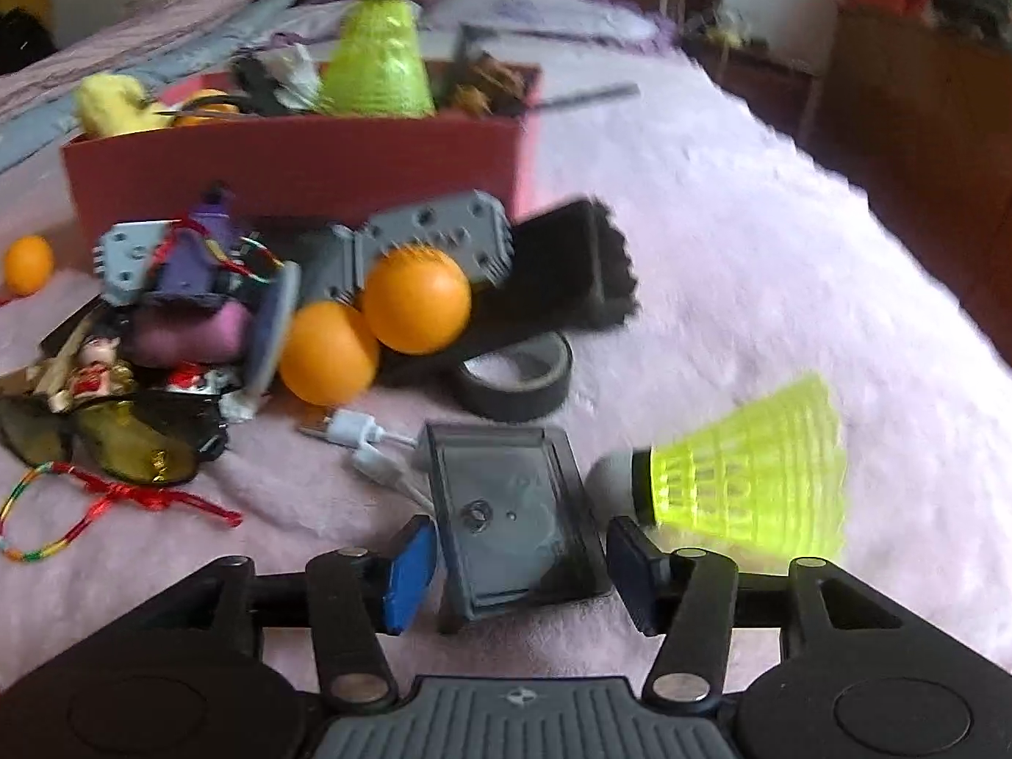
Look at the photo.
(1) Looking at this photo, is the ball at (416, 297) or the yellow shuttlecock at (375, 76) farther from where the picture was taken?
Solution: The yellow shuttlecock.
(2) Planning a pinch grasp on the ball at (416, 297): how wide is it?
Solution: 40 millimetres.
